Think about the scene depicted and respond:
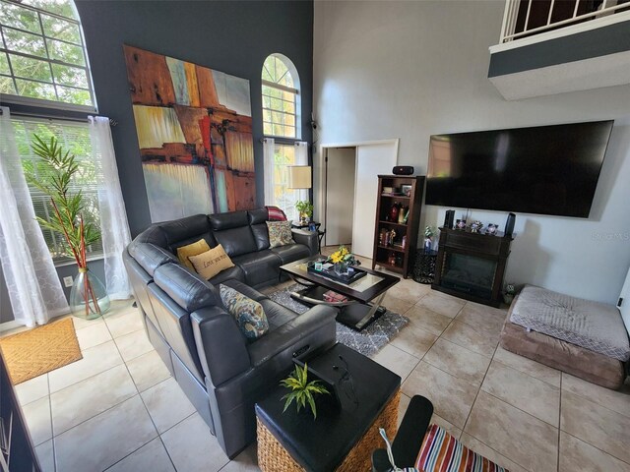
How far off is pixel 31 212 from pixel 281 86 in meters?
3.72

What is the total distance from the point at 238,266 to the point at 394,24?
153 inches

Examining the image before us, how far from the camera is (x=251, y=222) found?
12.6 feet

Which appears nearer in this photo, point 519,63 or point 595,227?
point 519,63

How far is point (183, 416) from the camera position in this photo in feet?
5.53

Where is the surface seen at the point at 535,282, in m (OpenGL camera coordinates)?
(2.54, -0.54, -2.96)

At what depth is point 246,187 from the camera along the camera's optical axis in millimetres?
4074

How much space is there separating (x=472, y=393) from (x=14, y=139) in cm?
433

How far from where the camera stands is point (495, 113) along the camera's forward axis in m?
2.94

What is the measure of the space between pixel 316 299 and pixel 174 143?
2.64 meters

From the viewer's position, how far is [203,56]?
11.2 feet

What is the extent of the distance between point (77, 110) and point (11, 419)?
2840 millimetres

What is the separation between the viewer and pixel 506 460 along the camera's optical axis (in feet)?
4.70

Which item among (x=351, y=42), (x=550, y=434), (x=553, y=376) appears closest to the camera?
(x=550, y=434)

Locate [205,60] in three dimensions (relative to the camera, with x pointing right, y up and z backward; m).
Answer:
(-1.47, 2.35, -3.44)

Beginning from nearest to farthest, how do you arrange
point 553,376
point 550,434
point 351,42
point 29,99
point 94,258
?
1. point 550,434
2. point 553,376
3. point 29,99
4. point 94,258
5. point 351,42

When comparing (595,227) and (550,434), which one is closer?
(550,434)

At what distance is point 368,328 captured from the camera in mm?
2547

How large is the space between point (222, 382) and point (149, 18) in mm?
3899

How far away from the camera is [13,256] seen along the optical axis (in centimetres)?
237

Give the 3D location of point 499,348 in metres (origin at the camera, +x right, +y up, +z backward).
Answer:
(1.66, -1.01, -2.31)

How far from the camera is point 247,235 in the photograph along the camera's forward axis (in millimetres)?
3695

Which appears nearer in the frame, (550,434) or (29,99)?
(550,434)
